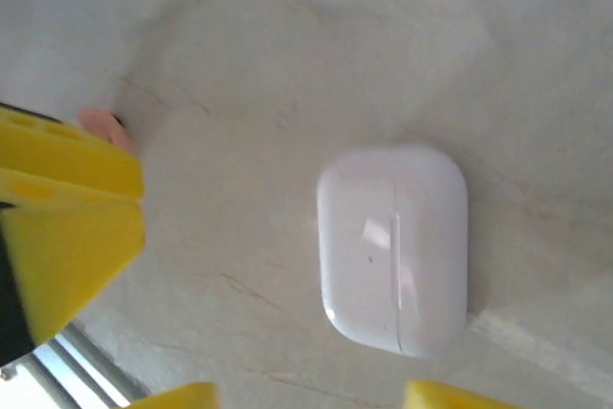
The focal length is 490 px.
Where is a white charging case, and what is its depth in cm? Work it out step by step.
Position in the image: (390, 203)
Endpoints: (392, 147), (392, 350)
Size in pixels = 350 - 147 = 203 px
Real size ~ 5.7 cm
Distance = focal length * real size / size in pixels = 490 * 5.7 / 203 = 13.8 cm
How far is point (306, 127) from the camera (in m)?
0.17
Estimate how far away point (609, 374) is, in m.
0.12
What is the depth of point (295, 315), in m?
0.18
